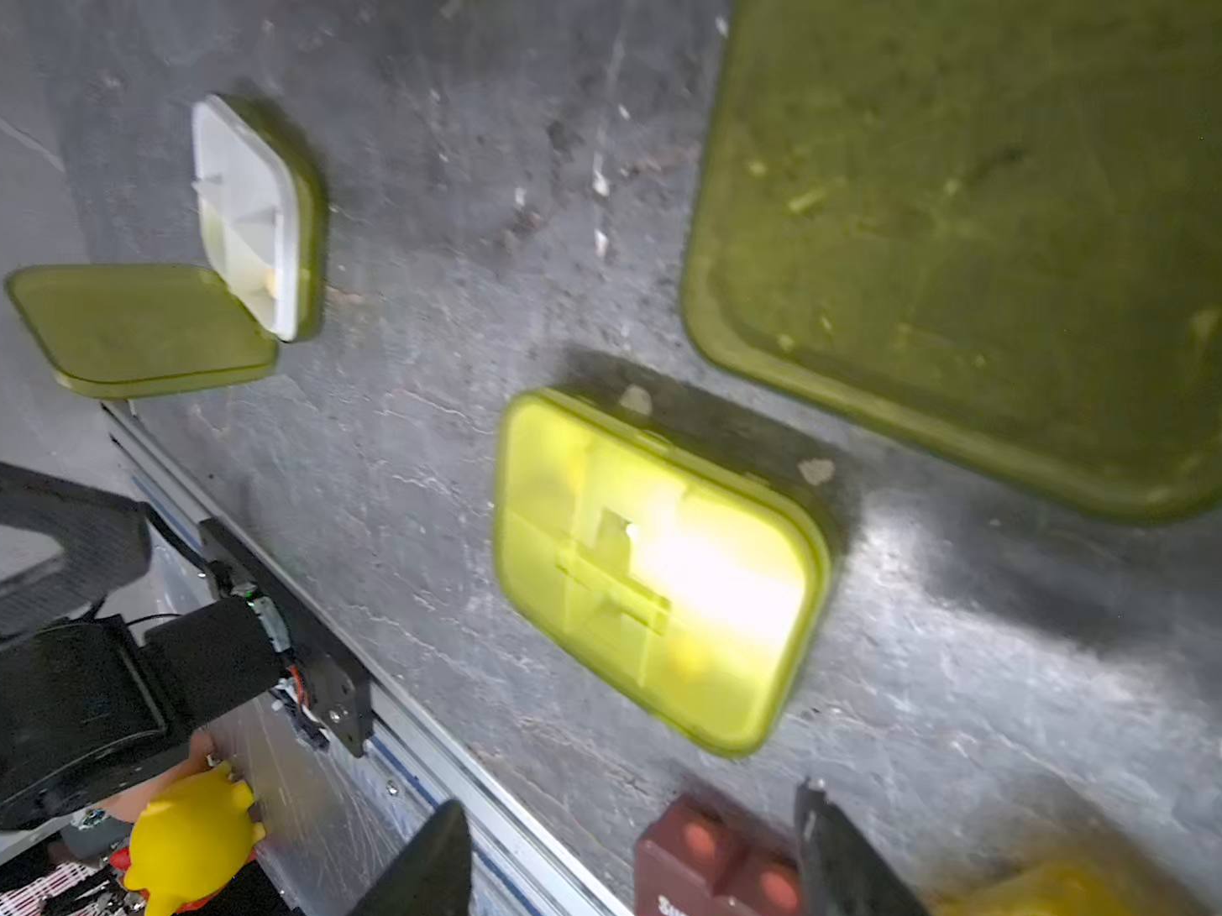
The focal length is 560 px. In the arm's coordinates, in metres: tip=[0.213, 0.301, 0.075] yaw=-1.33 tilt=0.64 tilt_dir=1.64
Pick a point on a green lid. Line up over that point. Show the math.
Green lid: at (139, 330)
Spot straight below the gripper: (766, 682)
Error right in the image ≈ -0.245 m
Error up in the image ≈ 0.062 m
Image right, in the arm's axes = (cos(yaw), sin(yaw)) = (cos(-1.33), sin(-1.33)) = (0.238, -0.971)
Image up, in the arm's axes = (-sin(yaw), cos(yaw)) = (0.971, 0.238)
Move = error right * image right + error up * image up = -0.245 * (0.238, -0.971) + 0.062 * (0.971, 0.238) = (0.002, 0.253) m
New position = tip + move = (0.213, 0.301) + (0.002, 0.253) = (0.215, 0.554) m
Length of the move = sqrt(0.002^2 + 0.253^2) = 0.253 m
Lined up already (within 0.02 m)? 0.253 >= 0.02, so no
